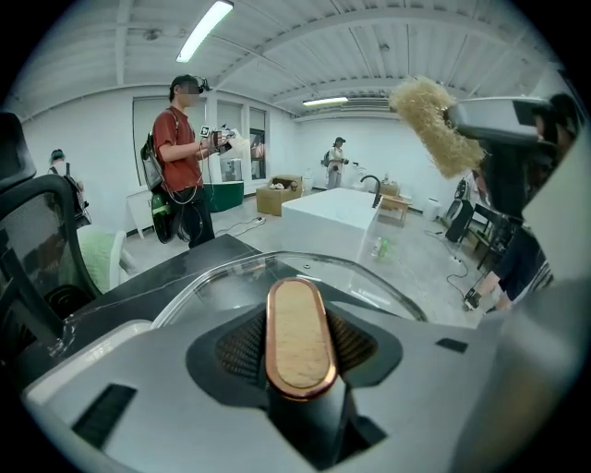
Query: The point at (245, 125) is how far from the point at (168, 251)?
a: 3.4 metres b: 2.2 metres c: 5.2 metres
Result: a
Query: What is the depth value of the point at (407, 252)?
a: 1.6 metres b: 0.9 metres
Result: a
Query: The point at (245, 125) farther than the point at (168, 251) by?
a: 1.5 metres b: 1.0 metres c: 3.7 metres d: 2.4 metres
Result: a
Query: What's the distance between the point at (407, 252) and the point at (256, 206)?
a: 6.8 metres b: 10.5 metres c: 2.9 metres d: 4.4 metres
Result: c
Query: What is the depth value of the point at (355, 111)?
a: 4.7 metres b: 2.8 metres
Result: b
